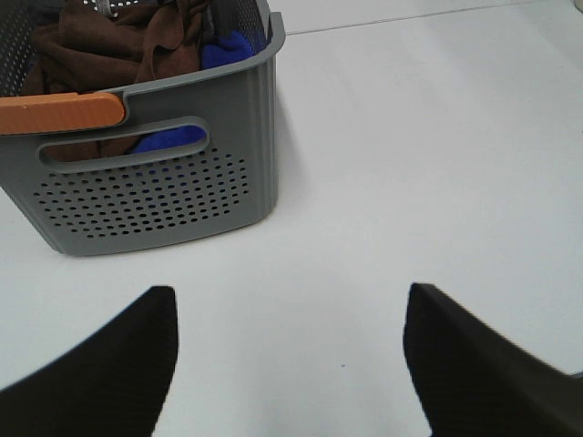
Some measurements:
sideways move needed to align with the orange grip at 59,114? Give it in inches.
left: 5.7
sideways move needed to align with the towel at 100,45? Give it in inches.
left: 7.1
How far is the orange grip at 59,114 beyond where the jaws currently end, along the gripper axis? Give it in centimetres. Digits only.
19.0
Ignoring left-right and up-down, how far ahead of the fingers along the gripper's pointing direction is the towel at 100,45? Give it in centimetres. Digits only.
37.2
